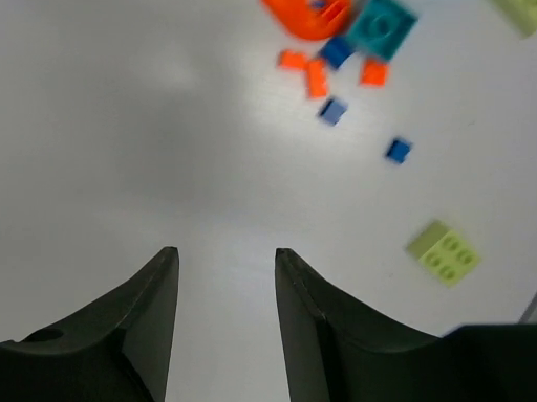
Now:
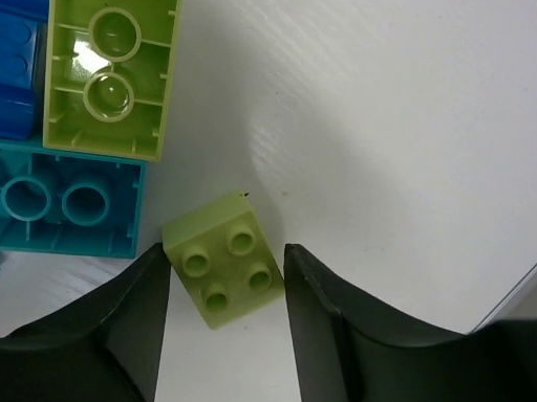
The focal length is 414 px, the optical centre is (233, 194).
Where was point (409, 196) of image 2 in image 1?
out of view
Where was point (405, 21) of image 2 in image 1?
out of view
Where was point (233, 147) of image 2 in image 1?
out of view
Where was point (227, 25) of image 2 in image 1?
out of view
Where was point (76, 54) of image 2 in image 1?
out of view
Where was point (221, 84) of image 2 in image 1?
out of view
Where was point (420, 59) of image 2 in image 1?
out of view
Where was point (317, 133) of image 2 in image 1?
out of view
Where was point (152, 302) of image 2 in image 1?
on the gripper
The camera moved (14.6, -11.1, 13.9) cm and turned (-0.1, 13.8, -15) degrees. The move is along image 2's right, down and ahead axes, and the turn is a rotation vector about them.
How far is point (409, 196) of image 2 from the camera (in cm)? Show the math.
In image 1: out of view, so can't triangulate
Depth ≈ 16.2 cm
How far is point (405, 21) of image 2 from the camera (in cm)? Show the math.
In image 1: out of view, so can't triangulate
Depth ≈ 13.8 cm
